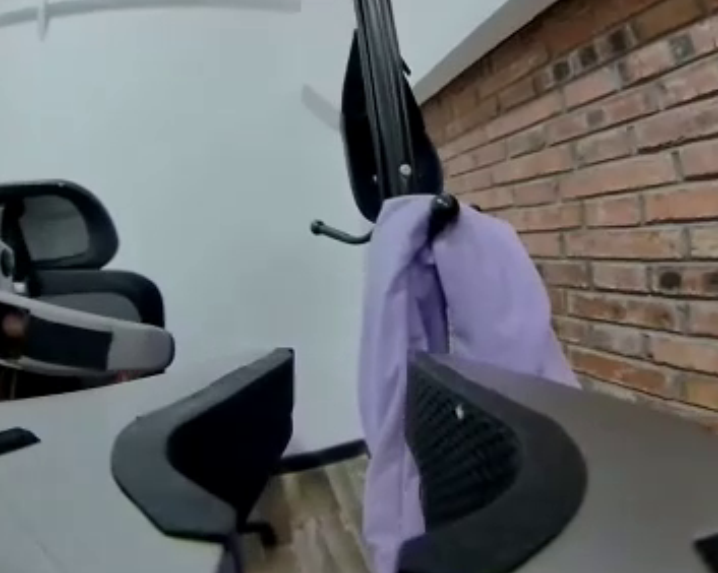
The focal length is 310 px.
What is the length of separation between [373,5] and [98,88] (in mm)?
1260

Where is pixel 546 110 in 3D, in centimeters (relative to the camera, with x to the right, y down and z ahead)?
(39.6, -33.8, 51.0)

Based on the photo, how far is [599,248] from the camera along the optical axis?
49.2 centimetres

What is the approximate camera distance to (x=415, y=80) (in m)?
0.68

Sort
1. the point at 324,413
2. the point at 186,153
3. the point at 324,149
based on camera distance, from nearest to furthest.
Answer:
the point at 186,153
the point at 324,149
the point at 324,413

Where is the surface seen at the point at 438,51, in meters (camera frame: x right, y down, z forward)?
(0.197, -0.531, 0.565)

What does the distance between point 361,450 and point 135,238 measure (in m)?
1.32

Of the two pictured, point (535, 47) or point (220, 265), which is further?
point (220, 265)

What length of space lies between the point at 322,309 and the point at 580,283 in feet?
3.00

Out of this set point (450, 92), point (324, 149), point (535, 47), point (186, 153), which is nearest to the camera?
point (535, 47)

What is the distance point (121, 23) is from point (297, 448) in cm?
200.3

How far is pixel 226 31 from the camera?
0.94m

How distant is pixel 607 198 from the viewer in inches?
17.84

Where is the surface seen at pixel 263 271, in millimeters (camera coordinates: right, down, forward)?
(-367, -50, 1160)

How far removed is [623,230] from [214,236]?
1.19 m

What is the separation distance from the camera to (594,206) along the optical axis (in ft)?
1.57

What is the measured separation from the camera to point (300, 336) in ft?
4.07

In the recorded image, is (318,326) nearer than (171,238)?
No

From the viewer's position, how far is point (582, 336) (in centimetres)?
55.8

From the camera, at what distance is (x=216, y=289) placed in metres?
1.12

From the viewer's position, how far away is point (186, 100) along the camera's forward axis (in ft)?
3.10

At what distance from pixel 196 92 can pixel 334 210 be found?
0.75 metres

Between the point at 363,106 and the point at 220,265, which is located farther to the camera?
the point at 220,265
